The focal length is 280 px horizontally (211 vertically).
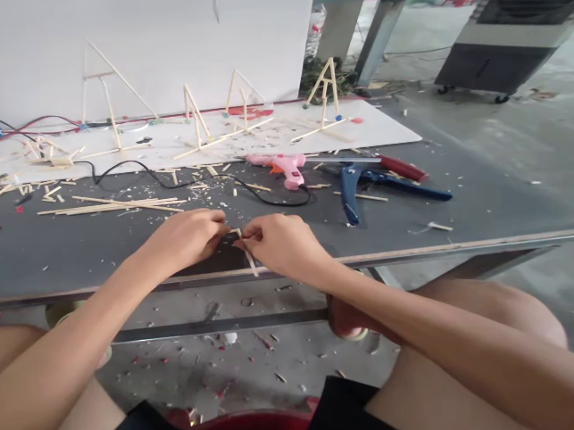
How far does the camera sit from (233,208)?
44.2 centimetres

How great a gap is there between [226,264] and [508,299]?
0.292 metres

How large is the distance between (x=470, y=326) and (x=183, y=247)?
0.843 feet

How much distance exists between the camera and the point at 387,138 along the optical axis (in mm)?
633

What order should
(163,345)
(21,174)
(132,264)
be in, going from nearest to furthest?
(132,264), (21,174), (163,345)

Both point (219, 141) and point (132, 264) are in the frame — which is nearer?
point (132, 264)

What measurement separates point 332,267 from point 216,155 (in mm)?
367

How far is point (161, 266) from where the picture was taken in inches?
11.21

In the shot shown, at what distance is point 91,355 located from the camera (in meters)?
0.231

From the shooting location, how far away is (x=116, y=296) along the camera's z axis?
25.4 centimetres

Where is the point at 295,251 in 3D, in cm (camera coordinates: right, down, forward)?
(0.5, 4.8, 30.3)

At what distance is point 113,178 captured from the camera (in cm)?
46.4

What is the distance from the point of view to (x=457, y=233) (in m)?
0.456

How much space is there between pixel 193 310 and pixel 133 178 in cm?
76.2

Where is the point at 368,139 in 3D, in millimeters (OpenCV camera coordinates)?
(156, -204, 630)

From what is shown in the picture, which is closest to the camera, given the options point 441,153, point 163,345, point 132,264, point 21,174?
point 132,264

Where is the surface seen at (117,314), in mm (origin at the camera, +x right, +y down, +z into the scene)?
(-162, 130, 251)

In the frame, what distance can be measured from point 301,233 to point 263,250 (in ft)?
0.156

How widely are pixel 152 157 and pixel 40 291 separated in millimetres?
357

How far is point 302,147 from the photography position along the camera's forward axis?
0.589m

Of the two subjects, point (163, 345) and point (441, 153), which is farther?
point (163, 345)

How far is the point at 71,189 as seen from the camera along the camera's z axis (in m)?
0.433

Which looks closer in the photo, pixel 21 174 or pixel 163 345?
pixel 21 174
